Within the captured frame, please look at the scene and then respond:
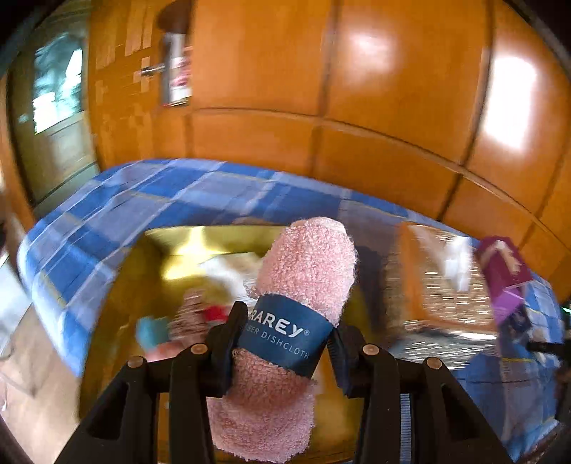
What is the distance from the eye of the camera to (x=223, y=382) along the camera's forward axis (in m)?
0.063

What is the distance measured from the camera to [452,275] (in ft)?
0.565

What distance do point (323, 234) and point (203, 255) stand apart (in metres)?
0.250

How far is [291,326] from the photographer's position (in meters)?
0.085

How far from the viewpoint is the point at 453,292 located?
0.540ft

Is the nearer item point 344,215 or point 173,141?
point 344,215

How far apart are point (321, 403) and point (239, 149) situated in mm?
603

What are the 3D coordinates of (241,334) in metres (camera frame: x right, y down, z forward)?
(-0.018, 0.037, 0.090)

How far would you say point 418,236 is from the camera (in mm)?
189

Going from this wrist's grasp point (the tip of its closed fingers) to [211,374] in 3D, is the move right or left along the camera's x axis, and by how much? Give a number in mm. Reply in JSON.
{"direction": "left", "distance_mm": 25}

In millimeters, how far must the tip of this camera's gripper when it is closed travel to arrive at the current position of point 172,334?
129

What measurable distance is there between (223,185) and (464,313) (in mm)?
496

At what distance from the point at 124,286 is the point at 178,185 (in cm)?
33.2

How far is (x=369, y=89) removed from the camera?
0.365m

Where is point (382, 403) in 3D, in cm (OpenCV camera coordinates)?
(2.9, 4.5, 4.7)

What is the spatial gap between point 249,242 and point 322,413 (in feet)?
0.783

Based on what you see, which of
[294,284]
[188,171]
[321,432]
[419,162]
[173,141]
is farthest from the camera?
[173,141]

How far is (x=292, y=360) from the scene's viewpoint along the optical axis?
0.081 m

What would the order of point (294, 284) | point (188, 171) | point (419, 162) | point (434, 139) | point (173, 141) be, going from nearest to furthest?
point (294, 284)
point (434, 139)
point (419, 162)
point (188, 171)
point (173, 141)

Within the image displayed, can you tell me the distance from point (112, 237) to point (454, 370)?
578 millimetres

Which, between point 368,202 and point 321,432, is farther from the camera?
point 368,202

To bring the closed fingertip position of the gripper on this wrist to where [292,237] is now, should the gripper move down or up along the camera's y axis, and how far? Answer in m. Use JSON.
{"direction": "up", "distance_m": 0.041}

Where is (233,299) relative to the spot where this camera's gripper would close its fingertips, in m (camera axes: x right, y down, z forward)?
(-0.052, 0.018, 0.096)

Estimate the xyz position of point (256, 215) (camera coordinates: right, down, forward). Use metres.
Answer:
(-0.051, -0.064, 0.402)

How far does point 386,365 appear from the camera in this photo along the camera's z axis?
0.064 m

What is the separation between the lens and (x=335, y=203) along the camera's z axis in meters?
0.460

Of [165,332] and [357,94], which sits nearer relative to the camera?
[165,332]
